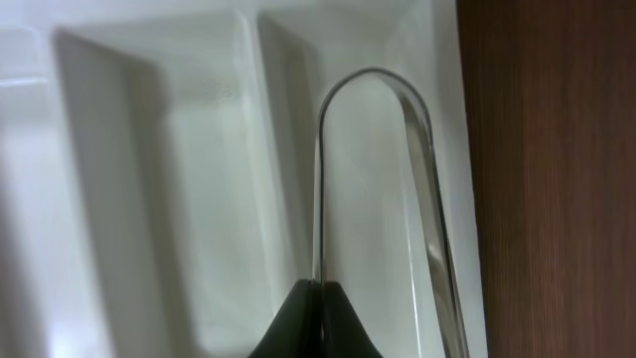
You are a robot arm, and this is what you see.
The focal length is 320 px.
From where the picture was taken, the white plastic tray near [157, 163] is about 0.21 m away.
